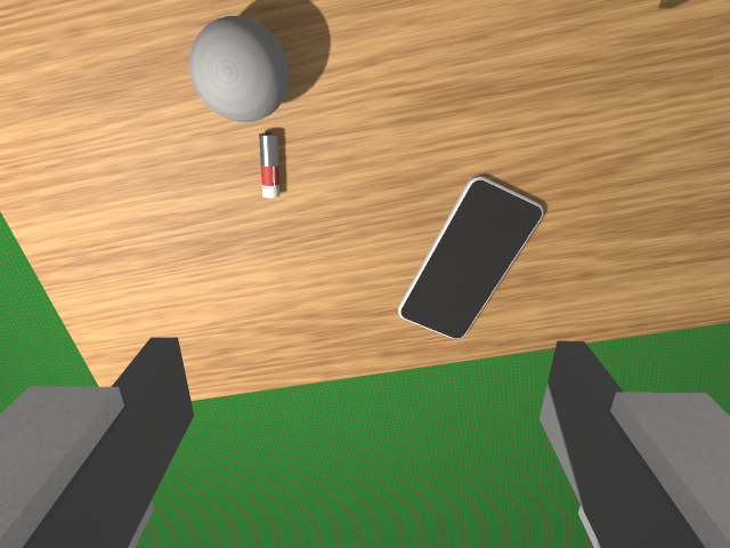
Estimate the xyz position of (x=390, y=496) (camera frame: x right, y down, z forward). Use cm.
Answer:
(9.3, 80.6, 160.1)

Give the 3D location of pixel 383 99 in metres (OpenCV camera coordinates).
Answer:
(0.015, -0.136, 0.344)

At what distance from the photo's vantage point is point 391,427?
1460 millimetres

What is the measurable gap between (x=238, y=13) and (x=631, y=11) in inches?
11.13

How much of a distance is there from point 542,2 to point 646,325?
12.03 inches

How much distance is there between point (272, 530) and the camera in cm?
169.2

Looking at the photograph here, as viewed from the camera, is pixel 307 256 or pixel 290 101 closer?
pixel 290 101

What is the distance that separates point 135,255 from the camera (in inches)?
15.88

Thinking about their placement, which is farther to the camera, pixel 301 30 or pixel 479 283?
pixel 479 283

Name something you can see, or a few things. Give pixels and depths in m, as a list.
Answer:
- ball (240, 69): 0.276 m
- battery (269, 164): 0.353 m
- phone (469, 257): 0.391 m

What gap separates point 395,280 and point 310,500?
58.25 inches

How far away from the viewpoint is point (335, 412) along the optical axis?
4.713 feet

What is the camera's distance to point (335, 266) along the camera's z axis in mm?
405

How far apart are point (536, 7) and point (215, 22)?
0.224 meters

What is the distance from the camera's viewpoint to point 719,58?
0.328 m

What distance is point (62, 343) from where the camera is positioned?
1335mm

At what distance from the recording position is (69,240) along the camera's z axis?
1.306 feet

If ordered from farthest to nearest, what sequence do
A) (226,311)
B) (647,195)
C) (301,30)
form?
(226,311), (647,195), (301,30)
